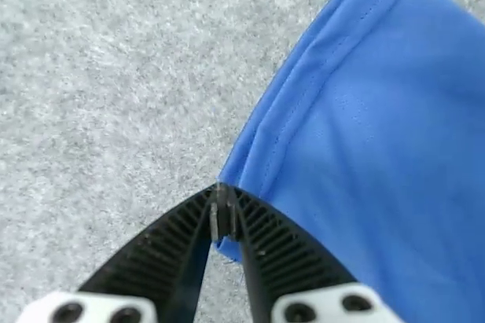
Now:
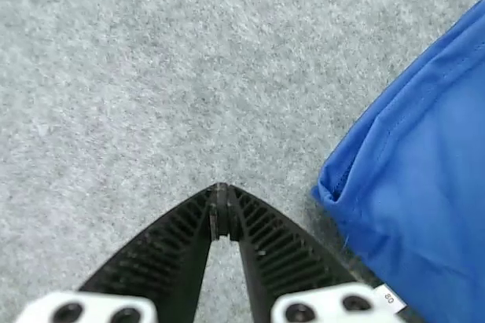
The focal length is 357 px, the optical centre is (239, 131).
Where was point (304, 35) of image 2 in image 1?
[170, 47]
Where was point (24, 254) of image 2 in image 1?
out of view
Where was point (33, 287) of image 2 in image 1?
out of view
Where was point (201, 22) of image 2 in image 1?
[48, 53]
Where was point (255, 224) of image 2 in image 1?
on the gripper
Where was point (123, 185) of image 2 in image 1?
[19, 249]
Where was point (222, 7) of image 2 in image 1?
[66, 30]
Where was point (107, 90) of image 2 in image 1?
out of view
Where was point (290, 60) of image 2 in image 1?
[161, 79]
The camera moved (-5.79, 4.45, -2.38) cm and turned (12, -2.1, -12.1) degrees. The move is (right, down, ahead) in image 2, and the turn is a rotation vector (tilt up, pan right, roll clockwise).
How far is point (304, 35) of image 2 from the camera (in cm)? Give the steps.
Match in image 1: (170, 47)
Lens distortion: small
With the camera's turn undone = (170, 47) rotated by (-12, 2.1, 12.1) degrees = (196, 112)
Parallax in x = 196 − 304 = -108 px
Pixels from centre = 196 − 239 = -43 px
Depth = (focal length × move right − pixels from centre × move ahead) / parallax = (357 × (-5.79) − (-43) × (-2.38)) / (-108) = (-2067.03 − 102.34) / (-108) = -2169.37 / (-108) = 20.1 cm
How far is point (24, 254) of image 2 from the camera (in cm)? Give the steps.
Match in image 1: out of view, so can't triangulate
Estimated depth ≈ 20.0 cm
